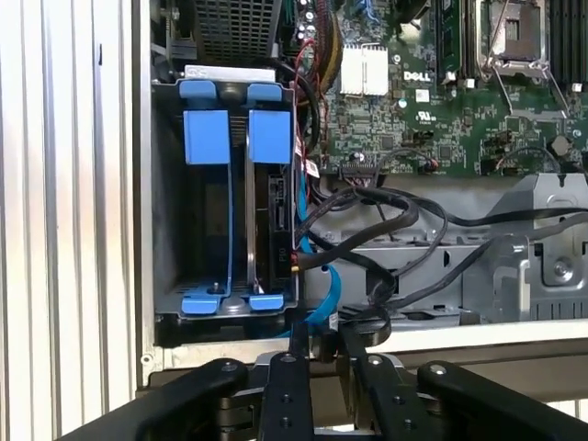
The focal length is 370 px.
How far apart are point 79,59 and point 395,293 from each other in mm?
324

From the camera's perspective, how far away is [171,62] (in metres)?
0.189

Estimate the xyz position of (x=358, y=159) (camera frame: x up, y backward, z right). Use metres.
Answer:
(0.059, -0.327, 0.059)

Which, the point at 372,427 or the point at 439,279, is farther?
the point at 439,279

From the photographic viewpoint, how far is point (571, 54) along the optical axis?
0.355 m

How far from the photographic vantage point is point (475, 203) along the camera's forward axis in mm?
362

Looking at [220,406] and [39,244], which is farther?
[39,244]

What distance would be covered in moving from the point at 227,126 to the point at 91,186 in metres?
0.195

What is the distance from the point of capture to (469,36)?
0.337 m

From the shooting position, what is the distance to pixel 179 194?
258 millimetres

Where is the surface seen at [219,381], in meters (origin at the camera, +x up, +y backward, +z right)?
(-0.043, -0.099, -0.020)

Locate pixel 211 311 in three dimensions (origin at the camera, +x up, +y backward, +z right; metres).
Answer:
(-0.040, -0.170, -0.038)

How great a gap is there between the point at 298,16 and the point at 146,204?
0.238 meters

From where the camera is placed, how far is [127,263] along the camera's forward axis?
31.5cm

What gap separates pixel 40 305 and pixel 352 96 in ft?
1.054

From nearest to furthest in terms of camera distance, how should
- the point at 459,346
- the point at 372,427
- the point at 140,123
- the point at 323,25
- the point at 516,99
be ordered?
the point at 372,427, the point at 140,123, the point at 459,346, the point at 323,25, the point at 516,99

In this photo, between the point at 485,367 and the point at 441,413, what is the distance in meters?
0.106

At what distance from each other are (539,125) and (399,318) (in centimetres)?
27.1

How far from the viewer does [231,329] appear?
0.176 meters

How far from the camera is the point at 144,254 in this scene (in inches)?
6.34

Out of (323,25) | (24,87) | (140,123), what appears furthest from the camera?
(24,87)

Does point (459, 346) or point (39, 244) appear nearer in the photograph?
point (459, 346)

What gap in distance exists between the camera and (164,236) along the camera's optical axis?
20.9 centimetres
